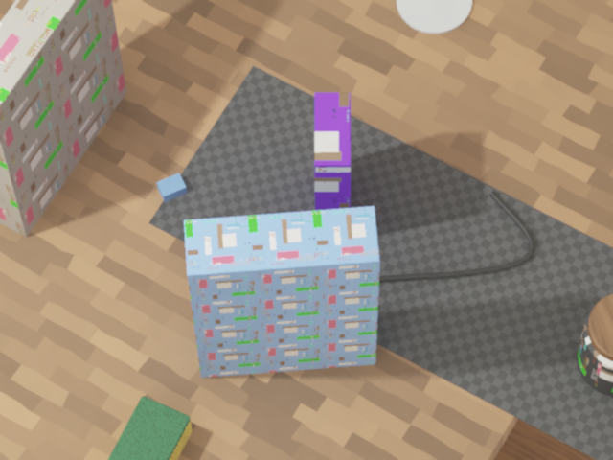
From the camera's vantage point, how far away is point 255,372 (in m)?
2.565

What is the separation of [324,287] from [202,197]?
320 mm

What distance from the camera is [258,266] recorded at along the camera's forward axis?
232.8 cm

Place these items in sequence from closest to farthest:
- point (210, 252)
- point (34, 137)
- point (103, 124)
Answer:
1. point (210, 252)
2. point (34, 137)
3. point (103, 124)

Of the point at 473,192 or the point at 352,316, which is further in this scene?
the point at 473,192

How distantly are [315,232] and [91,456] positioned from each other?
379 mm

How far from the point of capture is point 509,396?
2.555 metres

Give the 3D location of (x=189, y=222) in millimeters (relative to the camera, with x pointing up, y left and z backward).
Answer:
(7, 113, -2349)

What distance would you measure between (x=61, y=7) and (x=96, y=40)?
11.9 centimetres

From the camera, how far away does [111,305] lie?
2.604m

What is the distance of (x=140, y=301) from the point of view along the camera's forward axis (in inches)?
102.58

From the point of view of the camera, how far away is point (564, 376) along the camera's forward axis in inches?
100.95

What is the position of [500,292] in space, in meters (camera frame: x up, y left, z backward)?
(-0.067, -0.207, -2.605)

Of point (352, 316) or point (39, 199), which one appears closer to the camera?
point (352, 316)

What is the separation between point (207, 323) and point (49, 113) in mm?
284

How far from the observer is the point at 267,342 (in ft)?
8.180

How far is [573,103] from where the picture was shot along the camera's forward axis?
8.862 feet

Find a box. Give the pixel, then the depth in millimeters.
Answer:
[283, 290], 2377 millimeters
